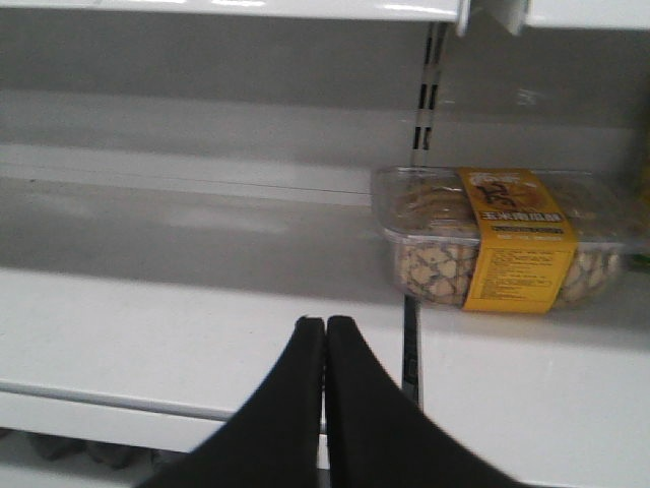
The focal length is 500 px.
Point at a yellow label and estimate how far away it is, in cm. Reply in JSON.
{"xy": [529, 243], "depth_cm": 40.3}
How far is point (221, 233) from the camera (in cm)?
57.7
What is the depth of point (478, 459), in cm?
6.6
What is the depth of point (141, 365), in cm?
39.5
